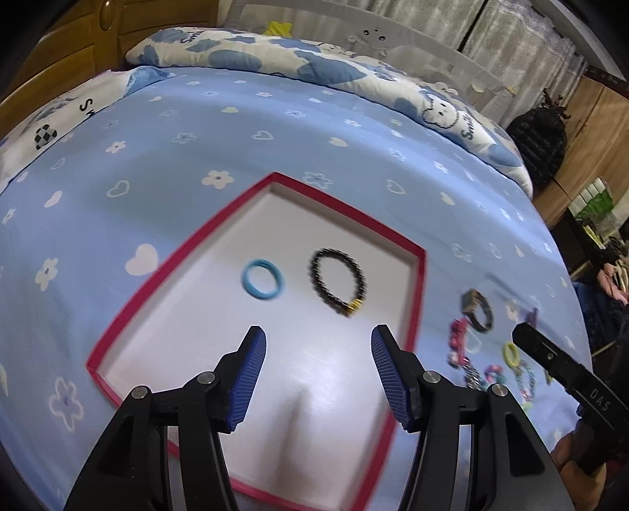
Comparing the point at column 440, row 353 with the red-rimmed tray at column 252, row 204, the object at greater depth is the red-rimmed tray at column 252, row 204.
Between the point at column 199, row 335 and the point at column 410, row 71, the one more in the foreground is the point at column 199, row 335.
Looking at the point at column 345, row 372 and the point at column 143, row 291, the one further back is the point at column 345, row 372.
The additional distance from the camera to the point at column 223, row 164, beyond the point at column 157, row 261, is 11.0 cm.
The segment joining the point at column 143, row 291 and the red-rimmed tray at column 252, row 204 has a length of 15.8 cm.
